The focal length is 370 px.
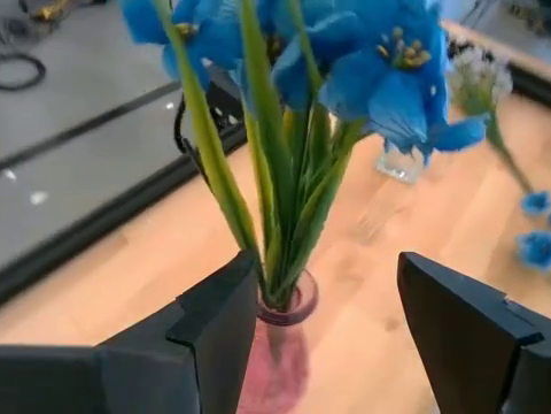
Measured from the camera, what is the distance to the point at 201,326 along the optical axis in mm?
66

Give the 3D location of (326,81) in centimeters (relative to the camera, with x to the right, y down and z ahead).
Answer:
(1.3, -3.2, 9.4)

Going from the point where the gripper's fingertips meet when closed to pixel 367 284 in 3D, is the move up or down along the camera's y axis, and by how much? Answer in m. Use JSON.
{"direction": "down", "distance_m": 0.054}

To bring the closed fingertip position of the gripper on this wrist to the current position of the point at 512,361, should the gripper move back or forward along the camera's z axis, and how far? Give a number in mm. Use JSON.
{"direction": "back", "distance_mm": 52}

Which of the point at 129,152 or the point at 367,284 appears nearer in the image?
the point at 367,284

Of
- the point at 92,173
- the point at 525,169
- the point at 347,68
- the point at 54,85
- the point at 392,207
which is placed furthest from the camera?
the point at 54,85

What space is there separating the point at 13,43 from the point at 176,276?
7.643 feet

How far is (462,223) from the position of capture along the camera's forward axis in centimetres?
41.4

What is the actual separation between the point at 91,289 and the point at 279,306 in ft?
0.719

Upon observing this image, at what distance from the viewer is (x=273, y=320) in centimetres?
16.8

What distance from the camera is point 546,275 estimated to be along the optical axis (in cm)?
37.8

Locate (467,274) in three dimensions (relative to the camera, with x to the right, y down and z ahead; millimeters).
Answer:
(198, 69, 370)

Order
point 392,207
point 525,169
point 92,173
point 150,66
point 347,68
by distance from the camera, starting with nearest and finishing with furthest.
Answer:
point 347,68 < point 392,207 < point 525,169 < point 92,173 < point 150,66

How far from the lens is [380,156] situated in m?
0.465

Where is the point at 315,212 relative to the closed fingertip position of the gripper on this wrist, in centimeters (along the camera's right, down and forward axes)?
(-0.3, -1.8, 1.7)

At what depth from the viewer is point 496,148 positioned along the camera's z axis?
51.5cm

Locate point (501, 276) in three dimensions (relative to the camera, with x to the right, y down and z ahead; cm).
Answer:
(23.5, 7.2, 37.2)

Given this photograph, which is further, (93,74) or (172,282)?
(93,74)

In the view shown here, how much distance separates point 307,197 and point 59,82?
213.4cm

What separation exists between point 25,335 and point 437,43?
33.2cm

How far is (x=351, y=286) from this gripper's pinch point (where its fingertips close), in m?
0.249

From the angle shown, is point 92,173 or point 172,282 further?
point 92,173

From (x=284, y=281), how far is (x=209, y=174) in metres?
0.055

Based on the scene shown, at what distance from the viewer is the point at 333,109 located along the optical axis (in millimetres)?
95

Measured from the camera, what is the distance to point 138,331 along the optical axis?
0.065 m

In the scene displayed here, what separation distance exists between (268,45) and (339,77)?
2.0 cm

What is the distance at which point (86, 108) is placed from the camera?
5.799 ft
